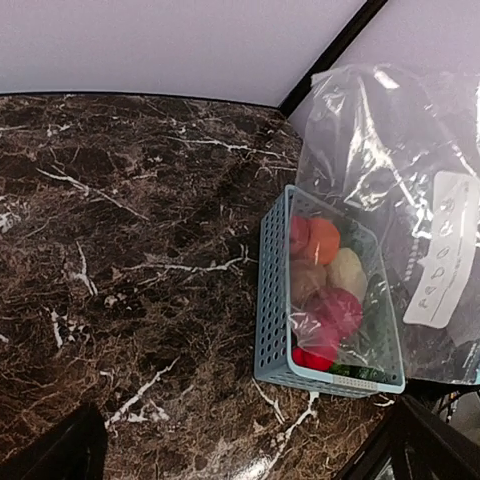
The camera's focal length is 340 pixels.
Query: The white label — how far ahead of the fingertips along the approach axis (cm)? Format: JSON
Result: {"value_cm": 10.4}
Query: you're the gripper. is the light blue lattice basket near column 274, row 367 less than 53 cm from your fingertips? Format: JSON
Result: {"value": true}
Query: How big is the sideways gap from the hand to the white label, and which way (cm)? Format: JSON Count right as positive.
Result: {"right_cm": 12.6}
